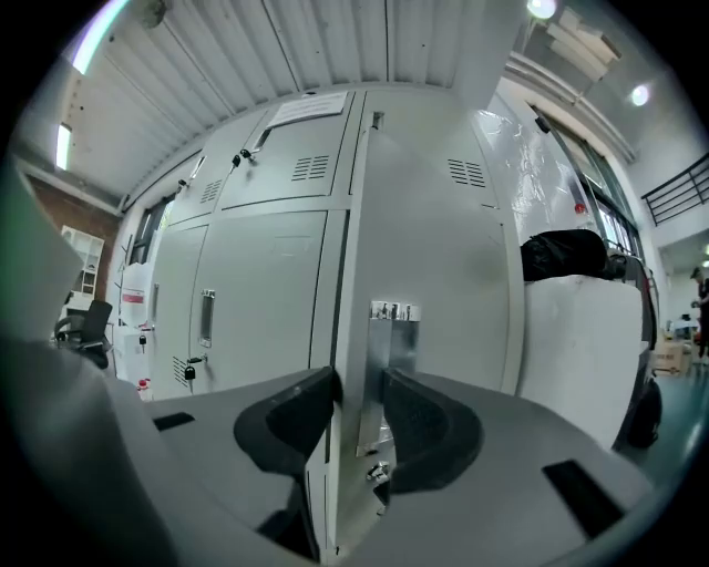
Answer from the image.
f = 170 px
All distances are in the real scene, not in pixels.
| dist the spot at (264,349) to the spot at (484,369) | 32.3cm |
| less depth (the spot at (500,308) vs the spot at (324,235)) | the spot at (500,308) |
| farther object (the spot at (484,369) | the spot at (264,349)) | the spot at (264,349) |
